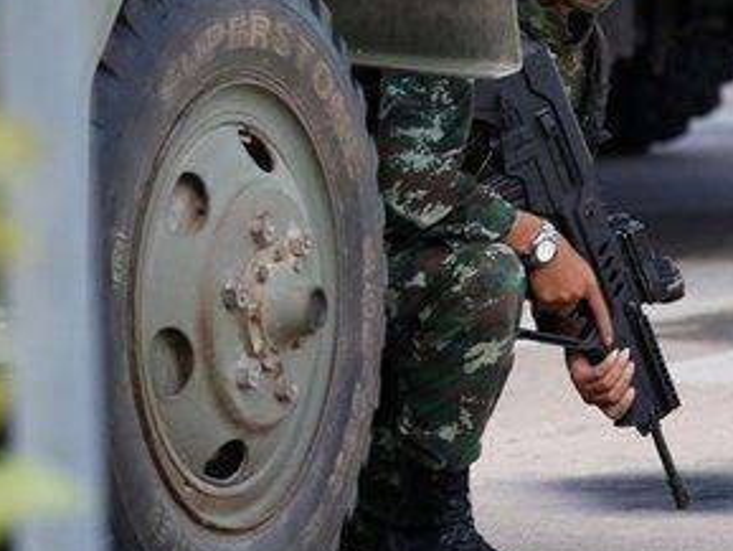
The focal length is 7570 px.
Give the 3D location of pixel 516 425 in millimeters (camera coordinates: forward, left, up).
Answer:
(16883, -333, -333)

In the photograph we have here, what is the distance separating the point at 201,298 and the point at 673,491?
405cm

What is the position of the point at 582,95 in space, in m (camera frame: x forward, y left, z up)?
(13.21, -0.38, 0.31)

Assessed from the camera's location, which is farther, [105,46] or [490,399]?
[490,399]

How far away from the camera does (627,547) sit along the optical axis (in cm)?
1321

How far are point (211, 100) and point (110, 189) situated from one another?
597 millimetres

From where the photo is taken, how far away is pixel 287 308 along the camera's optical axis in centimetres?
1051

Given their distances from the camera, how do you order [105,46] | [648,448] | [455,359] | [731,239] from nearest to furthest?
[105,46] → [455,359] → [648,448] → [731,239]

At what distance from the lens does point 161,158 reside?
1009 centimetres

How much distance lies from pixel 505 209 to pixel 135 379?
2.31 meters

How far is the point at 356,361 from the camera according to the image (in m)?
11.0

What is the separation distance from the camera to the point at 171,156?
10.2 m

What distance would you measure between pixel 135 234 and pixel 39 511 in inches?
288

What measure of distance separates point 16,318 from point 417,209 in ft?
27.0

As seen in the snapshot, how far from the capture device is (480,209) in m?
12.1

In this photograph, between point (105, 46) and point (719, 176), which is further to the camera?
point (719, 176)

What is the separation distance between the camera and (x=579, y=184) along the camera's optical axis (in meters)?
12.8

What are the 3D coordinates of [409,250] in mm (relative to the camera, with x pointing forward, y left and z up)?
(11900, -68, 40)

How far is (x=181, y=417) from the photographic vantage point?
10.2m

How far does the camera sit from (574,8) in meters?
12.8

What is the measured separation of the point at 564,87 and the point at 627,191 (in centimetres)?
1437

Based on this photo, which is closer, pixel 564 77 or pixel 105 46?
pixel 105 46

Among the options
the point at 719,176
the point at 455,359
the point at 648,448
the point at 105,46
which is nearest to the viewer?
the point at 105,46
